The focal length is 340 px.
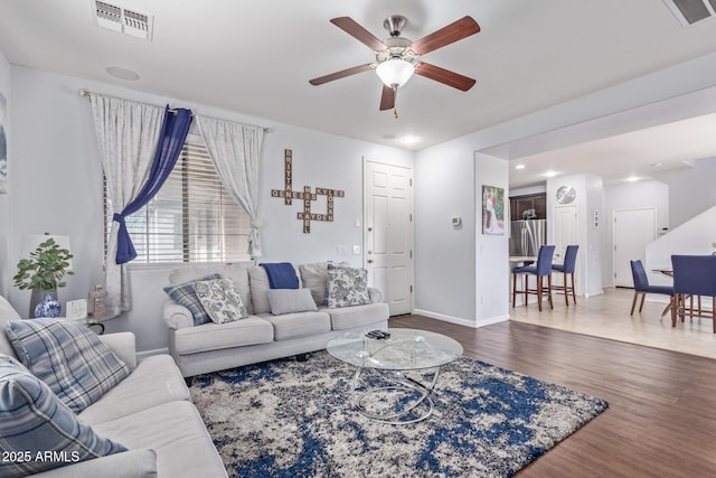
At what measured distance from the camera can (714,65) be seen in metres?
2.75

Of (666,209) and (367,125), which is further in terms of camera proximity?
(666,209)

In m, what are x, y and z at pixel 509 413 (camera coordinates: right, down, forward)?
(1.00, 1.15, 2.28)

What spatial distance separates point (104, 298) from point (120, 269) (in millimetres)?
296

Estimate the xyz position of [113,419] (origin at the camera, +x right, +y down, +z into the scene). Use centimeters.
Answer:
(-104, 77, 147)

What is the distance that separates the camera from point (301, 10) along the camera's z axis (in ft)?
7.32

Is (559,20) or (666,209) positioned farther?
(666,209)

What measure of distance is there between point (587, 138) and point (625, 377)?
8.40 feet

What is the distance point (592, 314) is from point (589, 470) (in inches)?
179

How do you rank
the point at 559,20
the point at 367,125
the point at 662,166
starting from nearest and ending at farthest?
the point at 559,20 → the point at 367,125 → the point at 662,166

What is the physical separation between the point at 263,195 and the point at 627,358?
4.21m

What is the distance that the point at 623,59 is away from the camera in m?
2.84

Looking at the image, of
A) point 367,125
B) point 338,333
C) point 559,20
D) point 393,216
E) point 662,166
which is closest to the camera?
point 559,20

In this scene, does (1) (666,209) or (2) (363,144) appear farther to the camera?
(1) (666,209)

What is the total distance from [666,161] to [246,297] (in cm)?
744

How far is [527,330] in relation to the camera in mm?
4477

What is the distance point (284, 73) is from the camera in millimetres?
3059

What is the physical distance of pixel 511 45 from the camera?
2.63 m

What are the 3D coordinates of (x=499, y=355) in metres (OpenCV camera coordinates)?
(1.44, 1.18, 3.50)

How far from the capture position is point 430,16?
7.45ft

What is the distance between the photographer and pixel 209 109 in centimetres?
385

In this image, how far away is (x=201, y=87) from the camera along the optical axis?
3.35 meters

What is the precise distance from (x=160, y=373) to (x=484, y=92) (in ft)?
11.7
